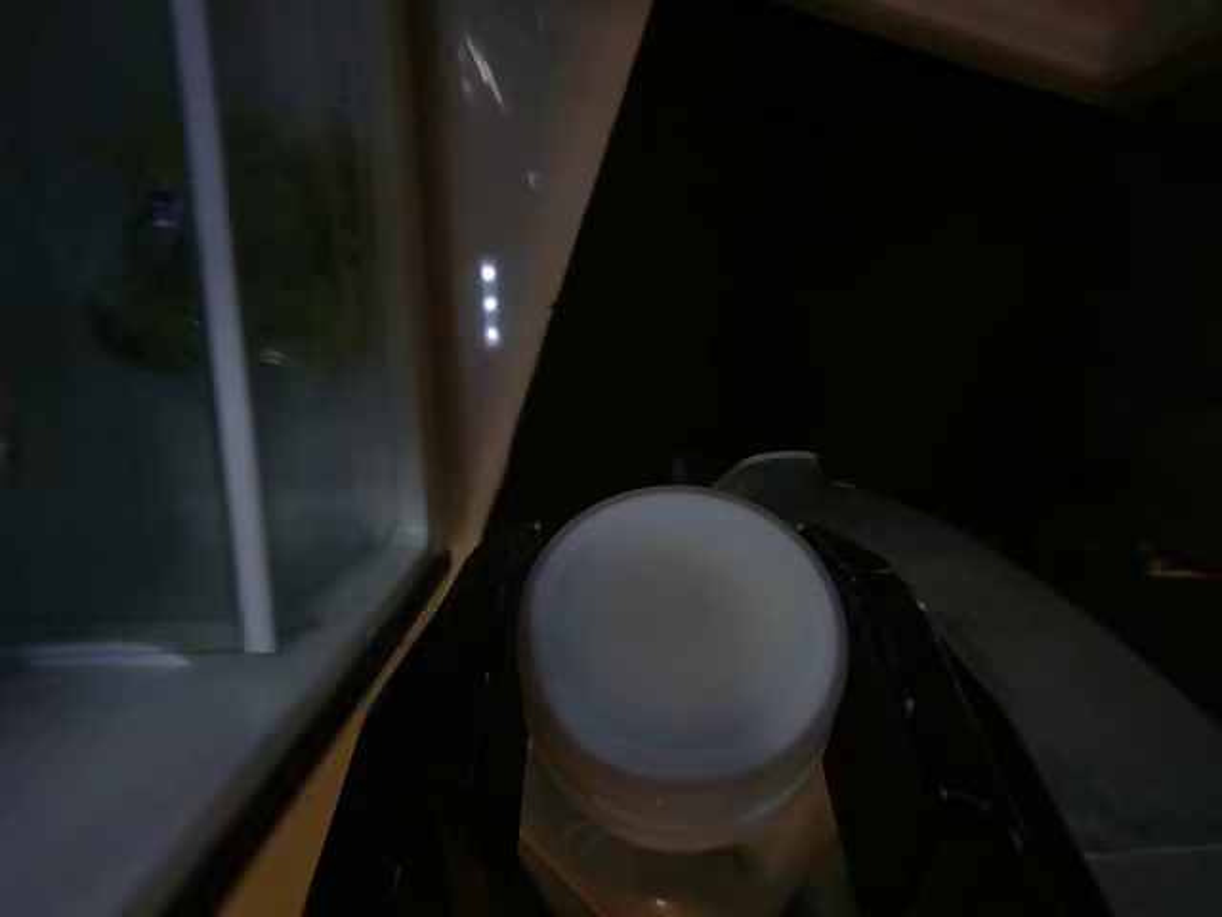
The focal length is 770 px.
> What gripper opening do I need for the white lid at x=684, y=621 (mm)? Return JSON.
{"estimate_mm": 34}
